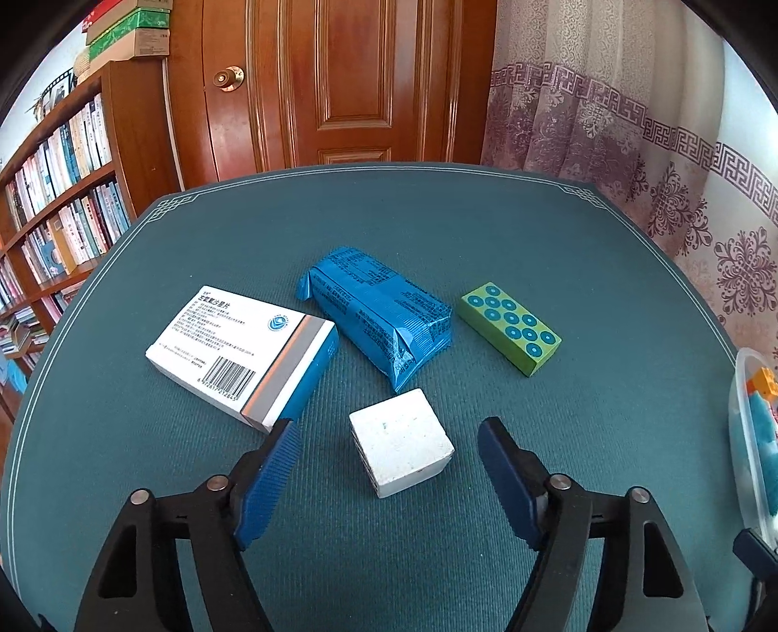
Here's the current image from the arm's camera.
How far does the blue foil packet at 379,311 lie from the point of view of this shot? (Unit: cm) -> ~15 cm
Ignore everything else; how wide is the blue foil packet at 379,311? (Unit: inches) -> ~2 in
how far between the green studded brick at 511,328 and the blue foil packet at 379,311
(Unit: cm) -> ~7 cm
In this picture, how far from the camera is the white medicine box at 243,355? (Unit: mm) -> ~134 mm
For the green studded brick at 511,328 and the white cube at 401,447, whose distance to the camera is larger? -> the green studded brick
